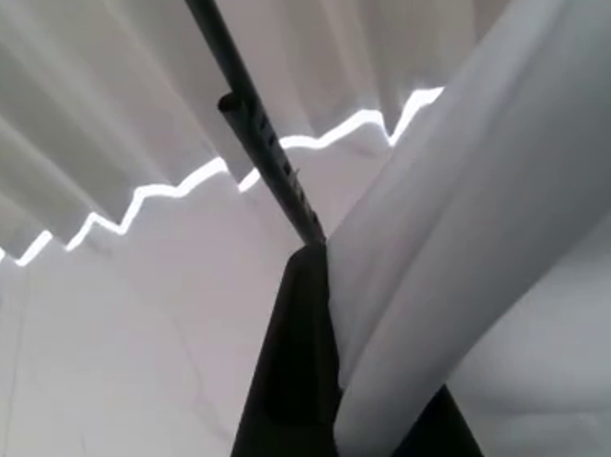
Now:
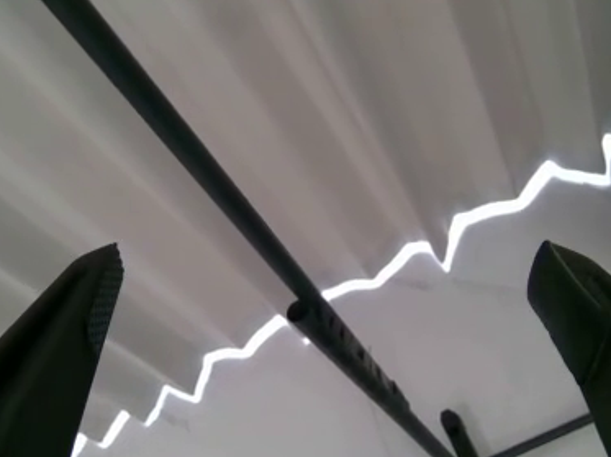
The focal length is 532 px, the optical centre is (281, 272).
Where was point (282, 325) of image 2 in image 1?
[220, 169]
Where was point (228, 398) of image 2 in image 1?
[153, 234]
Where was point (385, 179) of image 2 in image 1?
[352, 33]
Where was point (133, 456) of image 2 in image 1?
[51, 276]
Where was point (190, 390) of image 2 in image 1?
[117, 221]
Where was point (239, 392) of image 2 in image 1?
[166, 229]
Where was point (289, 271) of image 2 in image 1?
[228, 51]
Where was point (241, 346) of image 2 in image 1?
[176, 184]
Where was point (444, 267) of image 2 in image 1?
[390, 141]
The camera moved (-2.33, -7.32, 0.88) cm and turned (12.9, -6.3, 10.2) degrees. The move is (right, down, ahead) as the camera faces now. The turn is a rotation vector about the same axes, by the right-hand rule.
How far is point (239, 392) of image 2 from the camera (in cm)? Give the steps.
Match in image 1: (166, 229)
Lens distortion: small
Without the rotation = (166, 229) rotated by (-12.9, 6.3, -10.2) degrees = (230, 364)
Disparity in y = 364 − 392 = -28 px
Pixels from centre = 364 − 272 = 92 px
Depth = (focal length × move down − pixels from centre × move ahead) / disparity = (532 × (-7.32) − 92 × 0.88) / (-28) = (-3894.24 − 80.96) / (-28) = -3975.2 / (-28) = 142.0 cm
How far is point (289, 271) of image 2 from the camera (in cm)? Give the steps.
Match in image 1: (228, 51)
Lens distortion: small
Without the rotation = (228, 51) rotated by (-12.9, 6.3, -10.2) degrees = (263, 189)
Disparity in y = 189 − 271 = -82 px
Pixels from centre = 189 − 272 = -83 px
Depth = (focal length × move down − pixels from centre × move ahead) / disparity = (532 × (-7.32) − (-83) × 0.88) / (-82) = (-3894.24 − (-73.04)) / (-82) = -3821.2 / (-82) = 46.6 cm
